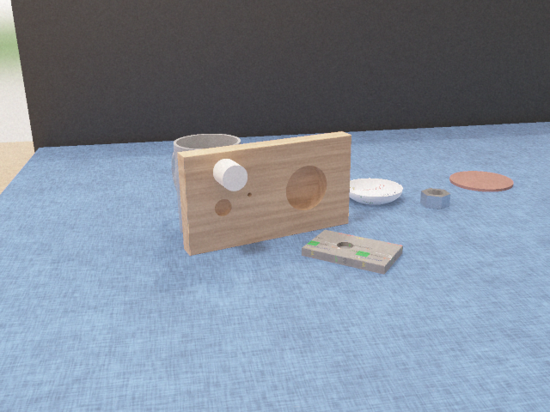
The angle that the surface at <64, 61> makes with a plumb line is 0°.
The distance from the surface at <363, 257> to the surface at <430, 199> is 7.7 inches.
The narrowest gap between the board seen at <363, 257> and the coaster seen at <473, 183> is 9.7 inches.
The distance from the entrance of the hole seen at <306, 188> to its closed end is 0.8 inches.
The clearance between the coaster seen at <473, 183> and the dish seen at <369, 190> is 3.9 inches.
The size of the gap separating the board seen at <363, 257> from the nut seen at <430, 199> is 5.8 inches.
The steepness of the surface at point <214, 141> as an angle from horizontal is 90°.
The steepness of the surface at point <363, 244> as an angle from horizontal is 0°.
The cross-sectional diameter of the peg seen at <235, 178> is 1.1 inches.
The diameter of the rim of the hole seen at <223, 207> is 0.8 inches.
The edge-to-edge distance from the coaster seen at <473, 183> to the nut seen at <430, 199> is 2.7 inches.
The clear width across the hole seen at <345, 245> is 0.7 inches.
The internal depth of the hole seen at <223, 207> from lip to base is 0.3 inches.
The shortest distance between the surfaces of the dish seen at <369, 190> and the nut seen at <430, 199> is 0.9 inches.
